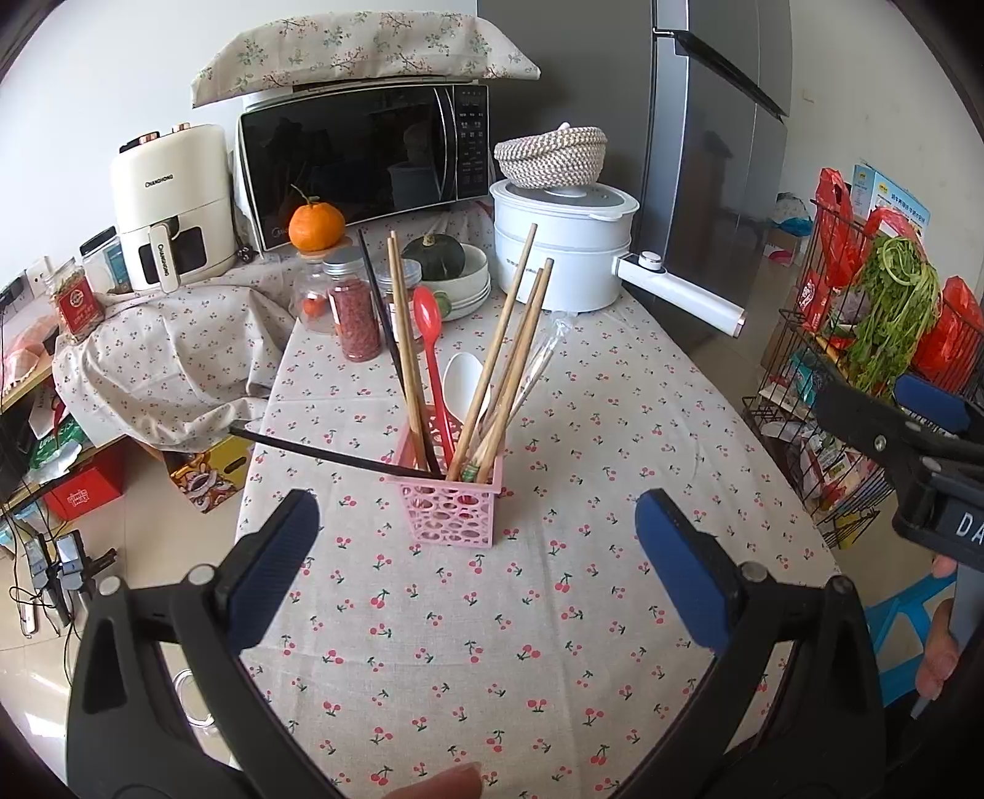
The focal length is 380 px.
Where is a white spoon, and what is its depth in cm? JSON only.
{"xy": [463, 381], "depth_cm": 27.9}
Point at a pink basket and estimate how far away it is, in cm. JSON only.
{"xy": [452, 507], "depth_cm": 26.1}
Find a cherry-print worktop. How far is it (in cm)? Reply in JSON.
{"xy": [523, 646], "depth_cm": 23.3}
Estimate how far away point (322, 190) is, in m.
0.52
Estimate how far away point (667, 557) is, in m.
0.08
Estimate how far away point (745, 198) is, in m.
0.70
